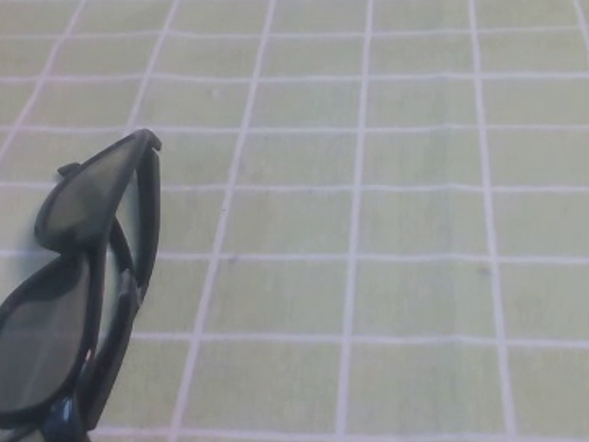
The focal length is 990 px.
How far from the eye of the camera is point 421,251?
339mm

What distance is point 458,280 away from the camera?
326mm

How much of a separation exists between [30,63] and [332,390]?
23.9 cm

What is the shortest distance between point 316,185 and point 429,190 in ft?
0.137

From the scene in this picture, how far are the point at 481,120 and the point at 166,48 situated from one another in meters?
0.150

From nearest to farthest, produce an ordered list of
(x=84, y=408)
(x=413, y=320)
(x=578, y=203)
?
(x=84, y=408) → (x=413, y=320) → (x=578, y=203)

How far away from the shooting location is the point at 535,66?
42.2 centimetres

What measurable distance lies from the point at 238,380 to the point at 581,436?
101mm

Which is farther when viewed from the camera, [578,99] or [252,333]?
[578,99]

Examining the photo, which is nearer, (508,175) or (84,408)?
(84,408)

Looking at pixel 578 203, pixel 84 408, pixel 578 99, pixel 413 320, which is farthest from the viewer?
pixel 578 99

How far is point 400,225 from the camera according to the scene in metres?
0.351

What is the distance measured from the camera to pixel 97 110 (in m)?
0.420

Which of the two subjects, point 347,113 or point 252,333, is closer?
point 252,333

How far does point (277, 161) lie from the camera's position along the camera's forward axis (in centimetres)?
38.5

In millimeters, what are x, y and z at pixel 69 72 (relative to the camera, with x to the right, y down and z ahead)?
(-99, -65, 445)

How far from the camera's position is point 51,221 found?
1.124 ft

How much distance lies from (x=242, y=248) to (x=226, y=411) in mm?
75

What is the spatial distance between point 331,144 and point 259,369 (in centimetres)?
11.9

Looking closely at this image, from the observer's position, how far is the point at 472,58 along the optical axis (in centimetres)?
43.0

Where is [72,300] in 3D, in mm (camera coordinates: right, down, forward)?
(-72, 26, 322)

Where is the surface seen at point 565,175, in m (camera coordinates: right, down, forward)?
(0.099, -0.016, 0.365)

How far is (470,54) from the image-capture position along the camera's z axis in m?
0.433
